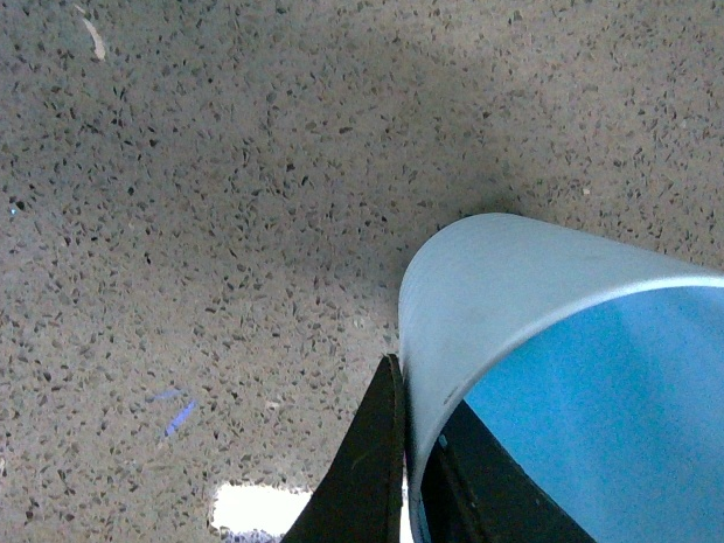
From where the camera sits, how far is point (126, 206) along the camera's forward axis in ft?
0.460

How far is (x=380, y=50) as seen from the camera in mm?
153

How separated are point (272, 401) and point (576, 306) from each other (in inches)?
4.45

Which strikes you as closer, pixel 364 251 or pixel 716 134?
pixel 364 251

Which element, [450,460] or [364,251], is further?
[364,251]

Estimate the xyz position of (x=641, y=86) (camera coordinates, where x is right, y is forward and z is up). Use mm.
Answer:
(104, 173, 69)

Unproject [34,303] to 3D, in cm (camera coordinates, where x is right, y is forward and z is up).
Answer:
(-9.7, 13.7, -0.9)

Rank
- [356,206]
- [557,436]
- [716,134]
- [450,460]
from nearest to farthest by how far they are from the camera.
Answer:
[450,460] < [557,436] < [356,206] < [716,134]

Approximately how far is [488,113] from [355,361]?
3.80 inches

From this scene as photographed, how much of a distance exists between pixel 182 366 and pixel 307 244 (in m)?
0.055

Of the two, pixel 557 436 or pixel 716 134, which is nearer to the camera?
pixel 557 436

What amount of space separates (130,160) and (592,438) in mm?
155

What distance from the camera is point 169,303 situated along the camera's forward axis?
14.4 cm

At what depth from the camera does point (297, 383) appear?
0.154m

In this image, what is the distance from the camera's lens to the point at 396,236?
157 mm

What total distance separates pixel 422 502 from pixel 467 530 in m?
0.022

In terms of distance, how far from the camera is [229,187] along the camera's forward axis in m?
0.146

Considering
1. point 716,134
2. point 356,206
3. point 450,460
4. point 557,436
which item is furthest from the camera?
point 716,134

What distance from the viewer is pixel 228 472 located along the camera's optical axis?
0.496 ft

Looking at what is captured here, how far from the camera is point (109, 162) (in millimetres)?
139

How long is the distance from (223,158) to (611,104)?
14.0 cm

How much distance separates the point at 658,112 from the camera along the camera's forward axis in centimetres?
17.5

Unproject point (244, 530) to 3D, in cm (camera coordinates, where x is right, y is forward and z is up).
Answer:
(-3.9, 15.3, -8.6)
